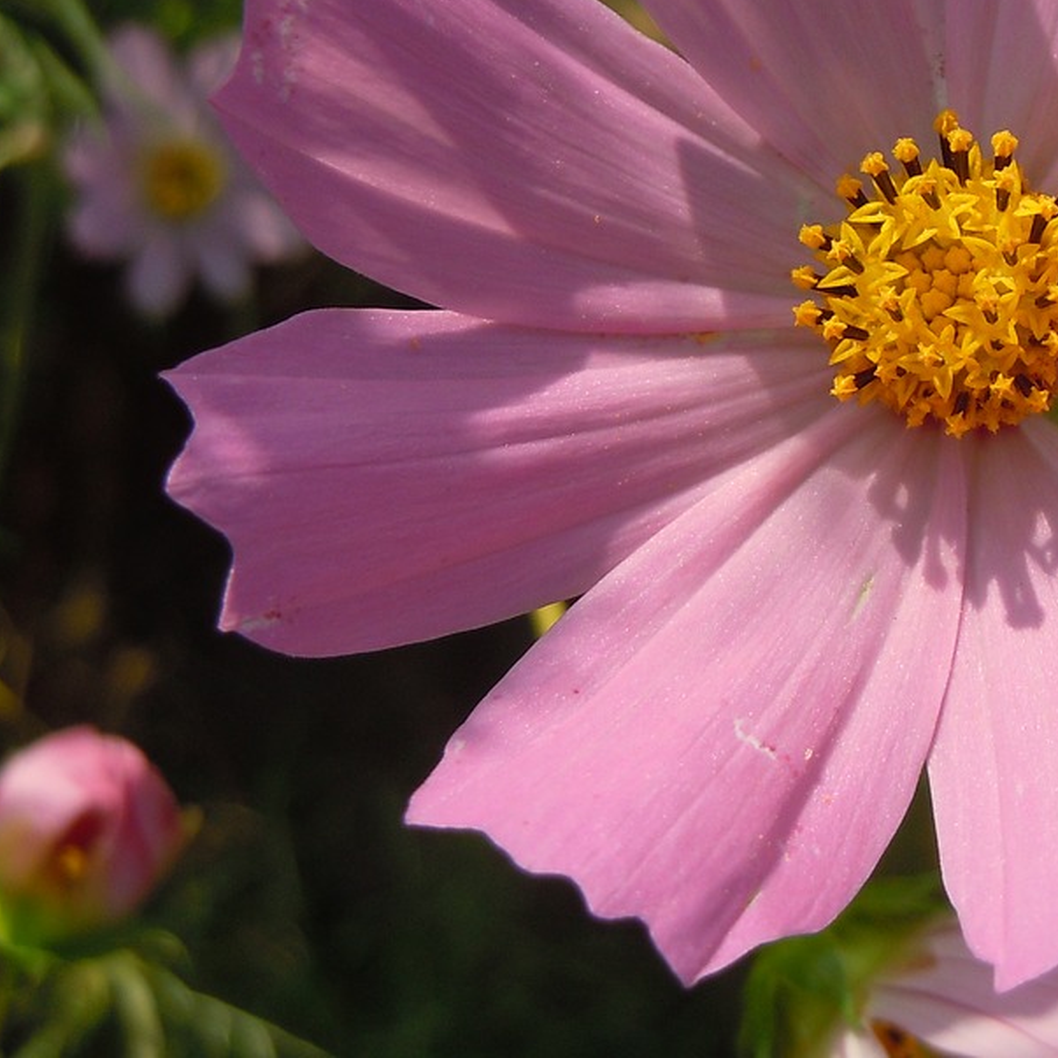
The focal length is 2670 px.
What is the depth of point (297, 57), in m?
0.13
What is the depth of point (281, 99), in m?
0.13
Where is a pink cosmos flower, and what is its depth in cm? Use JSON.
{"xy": [900, 250], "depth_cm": 13.7}
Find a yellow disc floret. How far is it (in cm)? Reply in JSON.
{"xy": [950, 285], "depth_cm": 13.6}
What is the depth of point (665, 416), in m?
0.14
